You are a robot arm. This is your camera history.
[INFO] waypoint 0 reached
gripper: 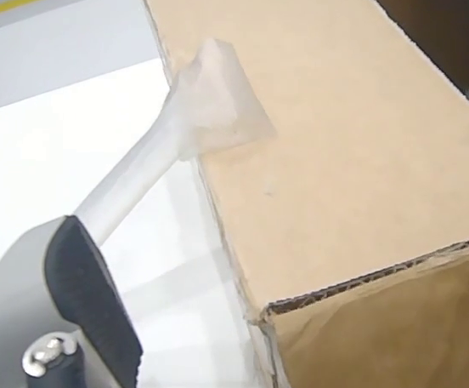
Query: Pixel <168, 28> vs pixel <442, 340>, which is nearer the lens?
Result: Pixel <442, 340>
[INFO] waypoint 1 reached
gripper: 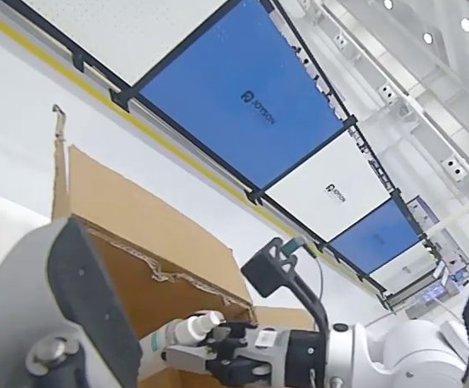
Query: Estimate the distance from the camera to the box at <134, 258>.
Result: Around 0.47 metres
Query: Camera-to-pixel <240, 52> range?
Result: Around 2.70 metres
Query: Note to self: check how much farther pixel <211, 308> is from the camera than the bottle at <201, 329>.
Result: Around 0.17 metres
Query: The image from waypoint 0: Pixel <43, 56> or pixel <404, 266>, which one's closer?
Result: Pixel <404, 266>
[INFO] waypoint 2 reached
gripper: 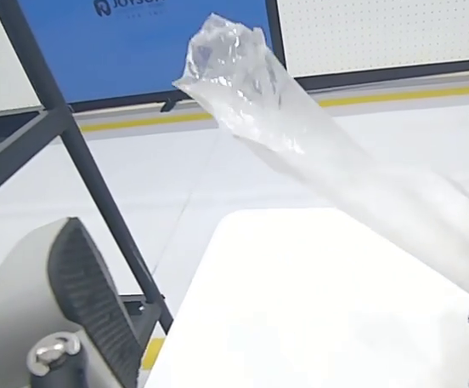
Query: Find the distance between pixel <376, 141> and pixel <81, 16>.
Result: Around 1.67 metres
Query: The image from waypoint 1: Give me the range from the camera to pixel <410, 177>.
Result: Around 6.44 metres
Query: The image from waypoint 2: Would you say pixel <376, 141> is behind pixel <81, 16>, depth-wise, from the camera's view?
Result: No
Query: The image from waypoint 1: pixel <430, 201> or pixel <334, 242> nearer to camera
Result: Pixel <334, 242>
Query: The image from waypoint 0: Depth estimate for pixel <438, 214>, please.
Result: Around 0.13 metres
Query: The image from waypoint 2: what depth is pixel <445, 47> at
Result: Around 2.08 metres
